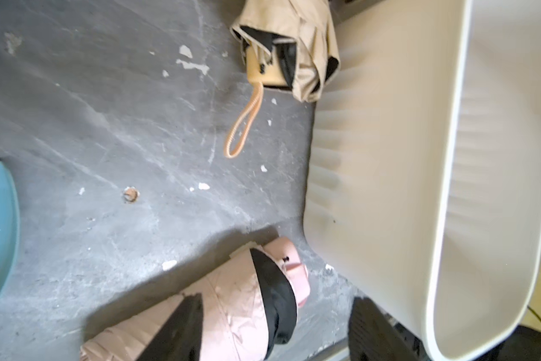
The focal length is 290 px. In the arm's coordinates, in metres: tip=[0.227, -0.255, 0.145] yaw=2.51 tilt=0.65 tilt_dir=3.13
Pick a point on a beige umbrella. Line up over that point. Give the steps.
Beige umbrella: pixel (282, 4)
Where the gripper would land: (173, 206)
Error right in the image ≈ 0.060 m
Error up in the image ≈ 0.128 m
Image right, in the arm's axes = (cos(yaw), sin(yaw)) = (cos(2.51), sin(2.51)) = (-0.807, 0.590)
Image up, in the arm's axes = (-sin(yaw), cos(yaw)) = (-0.590, -0.807)
Move = error right * image right + error up * image up = 0.060 * (-0.807, 0.590) + 0.128 * (-0.590, -0.807) = (-0.124, -0.068) m
Goal = tip + move = (0.227, -0.255) + (-0.124, -0.068) = (0.103, -0.323) m
Length of the move = sqrt((-0.124)^2 + (-0.068)^2) = 0.141 m
Lined up to begin with (within 0.02 m)? 0.141 >= 0.02, so no
